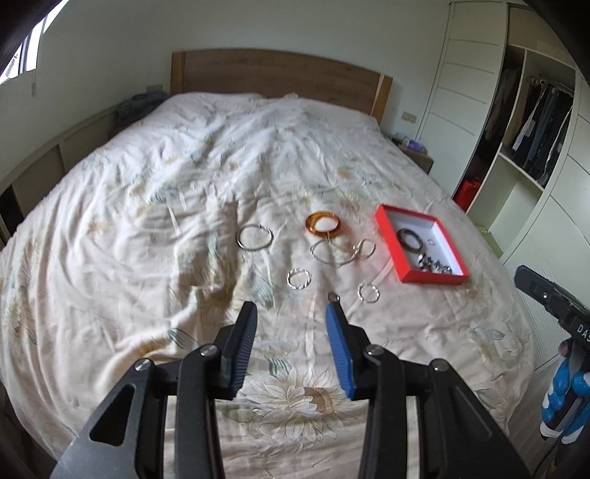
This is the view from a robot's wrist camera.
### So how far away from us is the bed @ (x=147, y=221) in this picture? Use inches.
About 14.9 inches from the camera.

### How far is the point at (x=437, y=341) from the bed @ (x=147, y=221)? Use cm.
Somewhere around 58.2 centimetres.

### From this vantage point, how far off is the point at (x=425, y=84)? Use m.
It's roughly 1.458 metres from the lens.

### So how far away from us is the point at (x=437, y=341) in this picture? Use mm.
The point at (x=437, y=341) sits about 309 millimetres away.

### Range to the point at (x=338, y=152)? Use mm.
Looks like 861 millimetres.

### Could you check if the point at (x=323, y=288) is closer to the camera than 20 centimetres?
No

